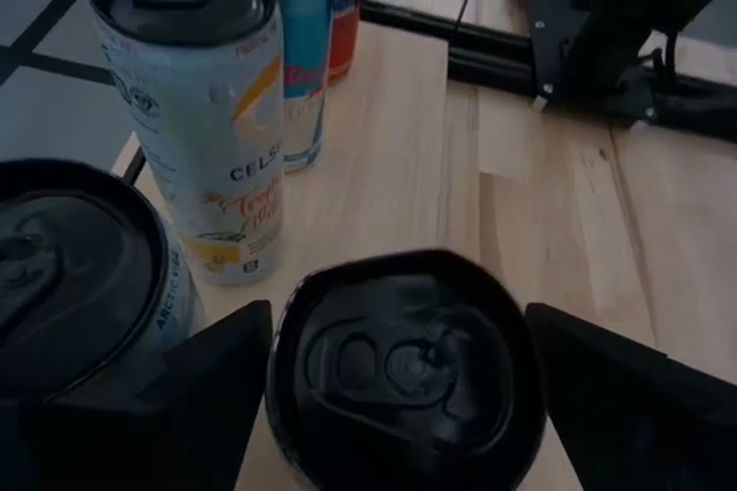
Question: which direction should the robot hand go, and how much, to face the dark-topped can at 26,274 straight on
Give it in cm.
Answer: 7.3 centimetres left and 2.4 centimetres up

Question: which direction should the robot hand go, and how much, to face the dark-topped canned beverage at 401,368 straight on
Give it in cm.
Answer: 0.3 centimetres left and 0.0 centimetres down

